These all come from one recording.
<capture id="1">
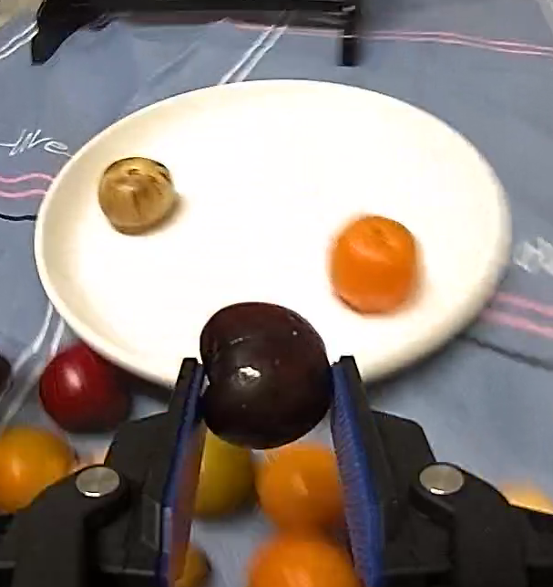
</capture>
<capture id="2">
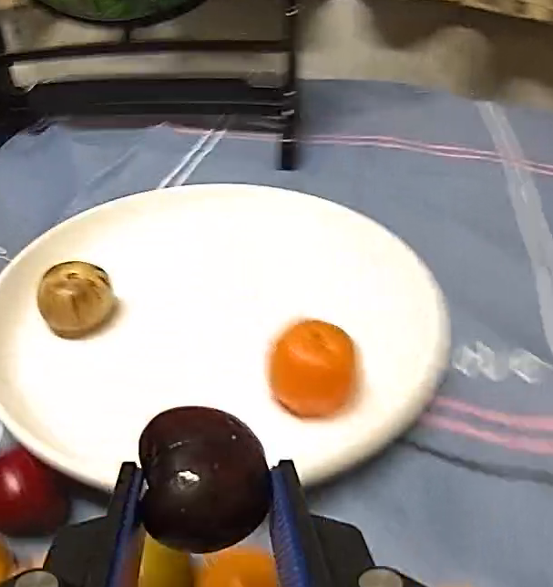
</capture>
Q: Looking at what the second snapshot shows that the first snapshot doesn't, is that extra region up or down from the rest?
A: up
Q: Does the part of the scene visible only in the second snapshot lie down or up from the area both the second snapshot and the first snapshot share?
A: up
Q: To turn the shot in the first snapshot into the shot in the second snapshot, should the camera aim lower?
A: no
